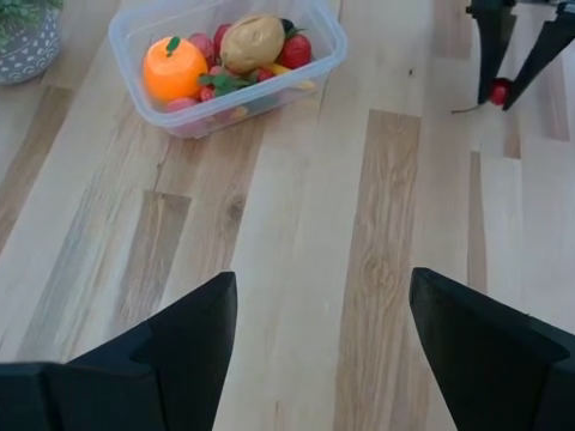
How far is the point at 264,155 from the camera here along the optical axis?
1.085 ft

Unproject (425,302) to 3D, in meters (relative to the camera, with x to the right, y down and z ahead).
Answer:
(0.034, 0.022, 0.096)

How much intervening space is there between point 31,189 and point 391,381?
1.037 feet

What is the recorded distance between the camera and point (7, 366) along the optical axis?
3.6cm

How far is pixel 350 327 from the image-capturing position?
0.915 ft

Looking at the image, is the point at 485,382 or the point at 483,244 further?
the point at 483,244

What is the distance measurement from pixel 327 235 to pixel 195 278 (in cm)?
10.6

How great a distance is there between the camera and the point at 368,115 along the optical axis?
34.7 cm

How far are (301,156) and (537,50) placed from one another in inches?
7.70

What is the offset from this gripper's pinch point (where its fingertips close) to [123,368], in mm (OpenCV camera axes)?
(-34, 2, -53)

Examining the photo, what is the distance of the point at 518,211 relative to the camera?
315 mm

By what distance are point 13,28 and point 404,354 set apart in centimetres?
38.0

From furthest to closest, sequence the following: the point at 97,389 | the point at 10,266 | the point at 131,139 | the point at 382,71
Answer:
the point at 382,71 → the point at 131,139 → the point at 10,266 → the point at 97,389

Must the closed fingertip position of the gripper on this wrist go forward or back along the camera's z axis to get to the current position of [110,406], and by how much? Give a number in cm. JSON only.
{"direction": "back", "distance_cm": 6.4}

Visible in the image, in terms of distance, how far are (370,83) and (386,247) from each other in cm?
15.9

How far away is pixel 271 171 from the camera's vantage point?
0.325 meters

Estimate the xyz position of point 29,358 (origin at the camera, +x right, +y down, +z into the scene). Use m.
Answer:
(-0.181, 0.100, 0.267)

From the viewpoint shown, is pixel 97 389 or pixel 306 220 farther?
pixel 306 220

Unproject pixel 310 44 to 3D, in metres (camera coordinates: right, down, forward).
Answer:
(0.022, -0.162, 0.369)

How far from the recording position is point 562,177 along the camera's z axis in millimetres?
326

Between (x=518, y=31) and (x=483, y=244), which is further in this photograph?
(x=518, y=31)

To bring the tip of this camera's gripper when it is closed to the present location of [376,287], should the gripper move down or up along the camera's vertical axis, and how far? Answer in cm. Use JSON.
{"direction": "down", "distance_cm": 3.4}

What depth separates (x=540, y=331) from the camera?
6.8 centimetres

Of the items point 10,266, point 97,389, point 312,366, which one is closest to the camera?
point 97,389

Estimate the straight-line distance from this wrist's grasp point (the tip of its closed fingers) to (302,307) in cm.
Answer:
18.1

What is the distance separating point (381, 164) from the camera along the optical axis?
1.078 feet

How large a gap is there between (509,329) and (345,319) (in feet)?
0.721
